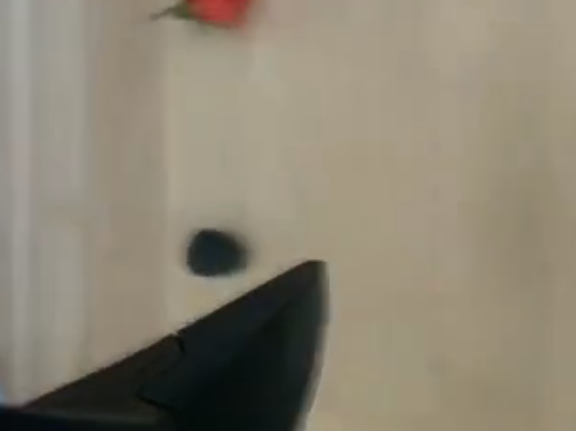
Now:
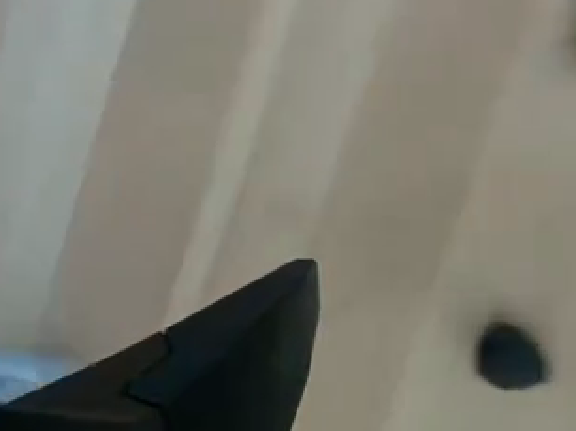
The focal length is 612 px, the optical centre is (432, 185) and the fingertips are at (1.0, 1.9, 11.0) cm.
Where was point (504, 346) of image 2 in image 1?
[206, 246]
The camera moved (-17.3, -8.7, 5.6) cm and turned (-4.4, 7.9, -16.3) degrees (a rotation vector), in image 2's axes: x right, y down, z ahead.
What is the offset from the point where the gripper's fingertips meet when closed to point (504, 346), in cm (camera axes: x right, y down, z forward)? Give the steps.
Same point in image 1: (206, 246)
Lens distortion: small
With the camera's turn undone = (206, 246) rotated by (4.4, -7.9, 16.3) degrees = (104, 119)
Parallax in x = 104 − 504 = -400 px
Pixels from centre = 104 − 432 = -328 px
Depth = (focal length × move right − pixels from centre × move ahead) ÷ parallax = (612 × (-17.3) − (-328) × 5.6) ÷ (-400) = (-10587.6 − (-1836.8)) ÷ (-400) = -8750.8 ÷ (-400) = 21.9 cm
Right of the camera = (x − centre x) × depth ÷ focal length = (504 − 432) × 21.9 ÷ 612 = 2.6 cm
Down from the camera = (y − centre y) × depth ÷ focal length = (346 − 185) × 21.9 ÷ 612 = 5.8 cm
Offset = (right, down, depth) − fingertips = (2.6, 5.8, 21.9) − (1.0, 1.9, 11.0) = (1.6, 3.9, 10.9) cm
Is that point where the fingertips would close? no
